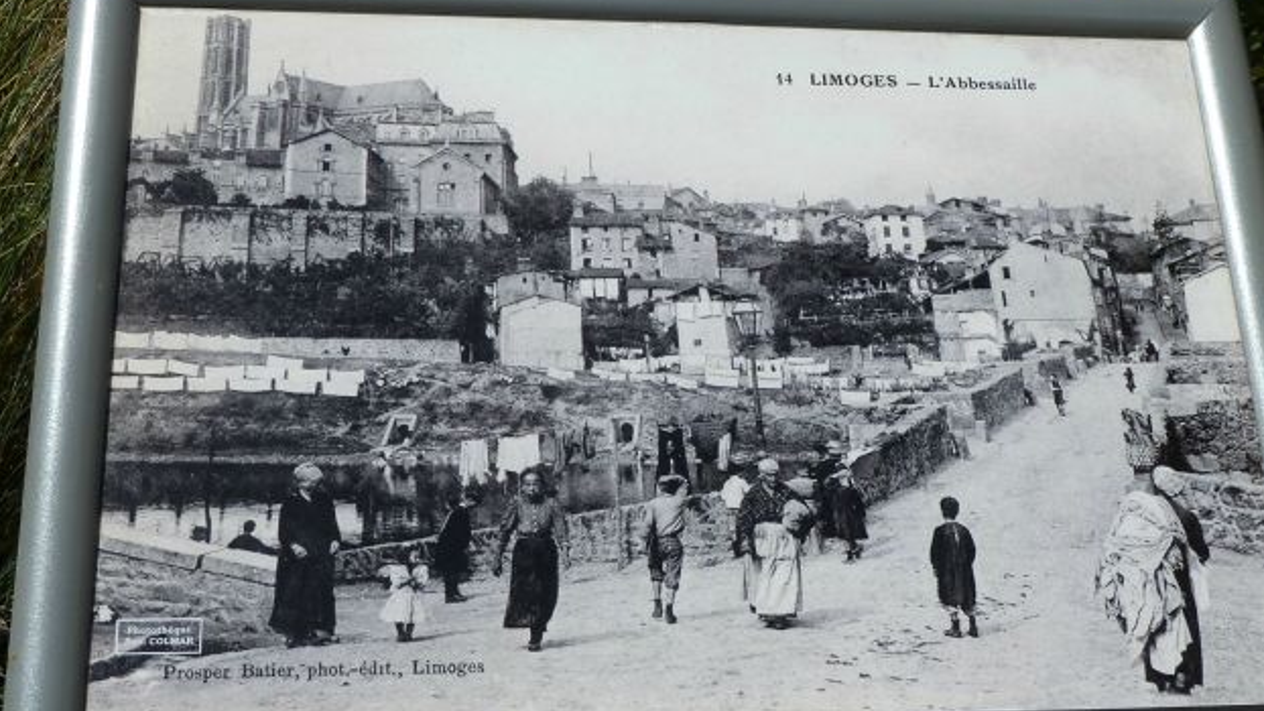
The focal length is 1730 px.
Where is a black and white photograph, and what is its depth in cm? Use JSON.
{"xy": [675, 384], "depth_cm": 82.3}
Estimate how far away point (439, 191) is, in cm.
84.2
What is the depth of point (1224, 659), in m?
0.809
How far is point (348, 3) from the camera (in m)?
0.854
